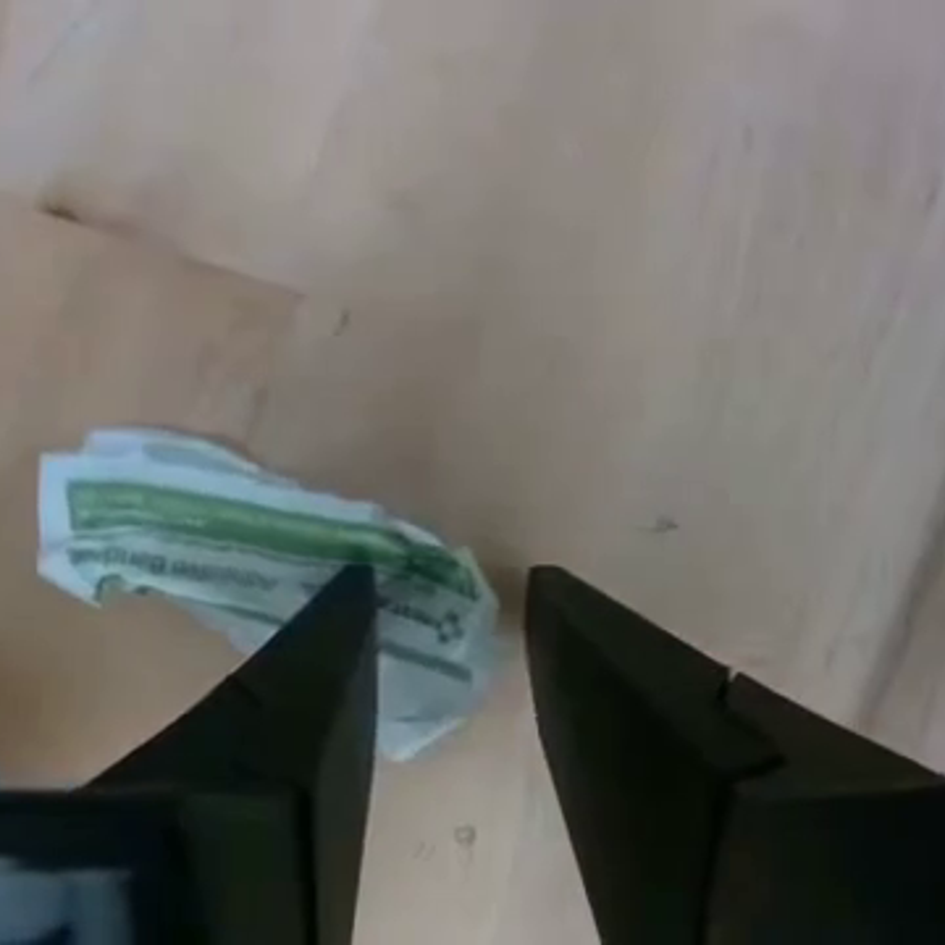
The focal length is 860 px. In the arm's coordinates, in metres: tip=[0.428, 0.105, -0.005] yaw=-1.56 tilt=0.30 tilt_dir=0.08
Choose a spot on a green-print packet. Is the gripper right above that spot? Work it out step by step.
Green-print packet: at (250, 557)
Spot straight below the gripper: (471, 612)
Gap right in the image ≈ -0.028 m
Gap up in the image ≈ 0.007 m
Image right, in the arm's axes = (cos(yaw), sin(yaw)) = (cos(-1.56), sin(-1.56)) = (0.011, -1.000)
Image up, in the arm's axes = (-sin(yaw), cos(yaw)) = (1.000, 0.011)
Move = gap right * image right + gap up * image up = -0.028 * (0.011, -1.000) + 0.007 * (1.000, 0.011) = (0.007, 0.028) m
Target = tip + move = (0.428, 0.105) + (0.007, 0.028) = (0.435, 0.133) m
Distance to move = sqrt(0.007^2 + 0.028^2) = 0.029 m
Lined up (within 0.02 m)? 0.029 >= 0.02, so no
